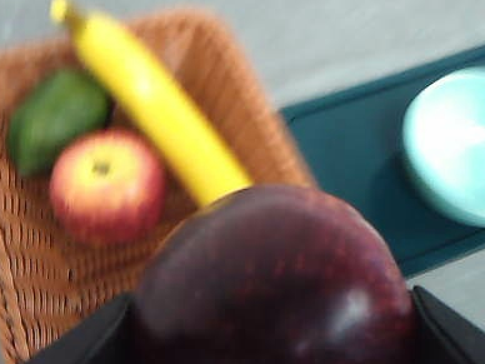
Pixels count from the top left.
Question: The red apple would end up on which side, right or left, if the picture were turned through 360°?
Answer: left

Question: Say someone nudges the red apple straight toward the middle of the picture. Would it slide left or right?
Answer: right

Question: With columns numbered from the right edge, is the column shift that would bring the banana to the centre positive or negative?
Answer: negative

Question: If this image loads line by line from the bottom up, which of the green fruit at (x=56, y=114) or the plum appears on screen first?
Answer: the plum

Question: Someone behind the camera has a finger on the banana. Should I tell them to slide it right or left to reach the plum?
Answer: right

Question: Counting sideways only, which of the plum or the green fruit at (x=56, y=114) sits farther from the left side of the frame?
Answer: the plum

